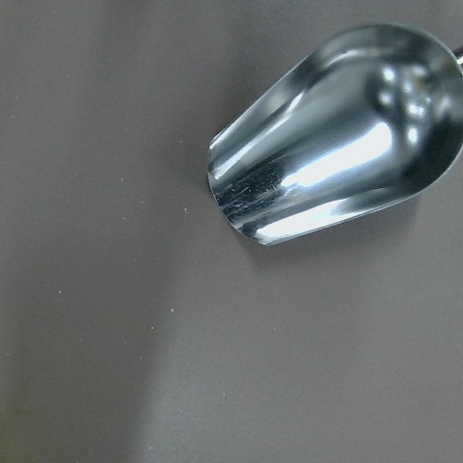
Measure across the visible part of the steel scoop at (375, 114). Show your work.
True size ≈ 9.7 cm
Edge pixels: (348, 30), (404, 200)
Apparent size = √((404 − 348)² + (200 − 30)²) = 179 px
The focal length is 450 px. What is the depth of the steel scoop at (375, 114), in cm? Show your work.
Distance = focal length × true size ÷ apparent size = 450 × 9.7 ÷ 179 = 24.4 cm
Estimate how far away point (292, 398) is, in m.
0.28
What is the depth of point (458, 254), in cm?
27.9
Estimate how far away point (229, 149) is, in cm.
26.6
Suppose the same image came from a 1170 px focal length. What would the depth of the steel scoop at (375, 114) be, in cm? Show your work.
Distance = focal length × true size ÷ apparent size = 1170 × 9.7 ÷ 179 = 63.4 cm
